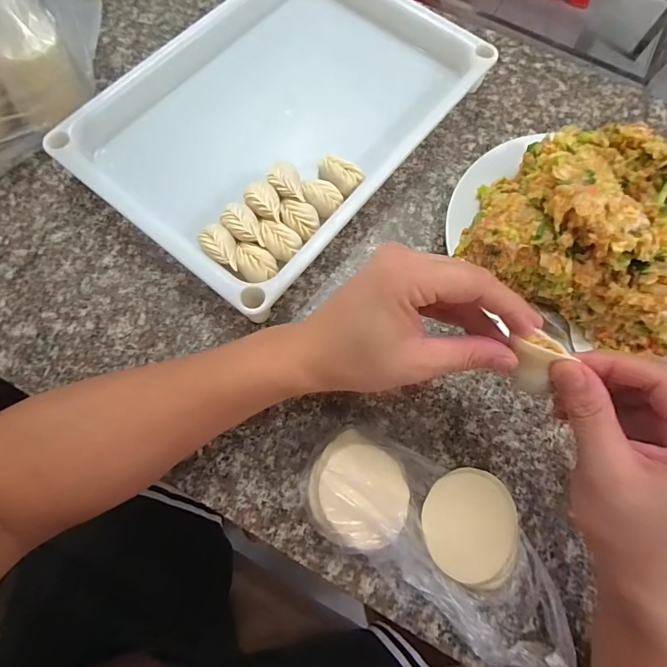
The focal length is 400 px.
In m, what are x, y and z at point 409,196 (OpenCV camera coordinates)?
(0.077, -0.140, 0.403)

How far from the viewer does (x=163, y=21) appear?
0.451 meters

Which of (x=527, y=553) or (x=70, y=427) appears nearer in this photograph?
(x=70, y=427)

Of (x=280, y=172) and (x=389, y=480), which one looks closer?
(x=389, y=480)

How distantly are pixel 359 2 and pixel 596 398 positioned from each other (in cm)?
46.9

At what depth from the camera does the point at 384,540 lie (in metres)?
0.287

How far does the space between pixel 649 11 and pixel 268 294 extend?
188.4 cm

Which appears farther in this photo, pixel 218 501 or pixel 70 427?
pixel 218 501

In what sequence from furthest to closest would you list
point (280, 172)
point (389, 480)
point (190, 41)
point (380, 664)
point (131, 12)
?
point (380, 664), point (131, 12), point (190, 41), point (280, 172), point (389, 480)

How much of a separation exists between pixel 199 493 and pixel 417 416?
0.184 m

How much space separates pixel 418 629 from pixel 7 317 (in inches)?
16.33

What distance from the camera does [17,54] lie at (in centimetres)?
33.5

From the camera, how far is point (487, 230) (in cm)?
33.5

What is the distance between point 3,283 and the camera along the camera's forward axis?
35.4 centimetres

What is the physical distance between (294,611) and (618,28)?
79.23 inches

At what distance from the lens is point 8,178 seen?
379mm

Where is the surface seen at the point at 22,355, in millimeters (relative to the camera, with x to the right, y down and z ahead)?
(-265, 18, 339)

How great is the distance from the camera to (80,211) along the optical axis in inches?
14.82

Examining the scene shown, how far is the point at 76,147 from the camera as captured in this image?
0.356 m

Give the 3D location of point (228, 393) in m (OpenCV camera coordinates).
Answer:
(-0.068, 0.038, 0.261)

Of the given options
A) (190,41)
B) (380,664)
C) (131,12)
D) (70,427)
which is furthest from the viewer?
(380,664)

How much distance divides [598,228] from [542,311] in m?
0.081

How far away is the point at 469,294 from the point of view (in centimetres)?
22.1
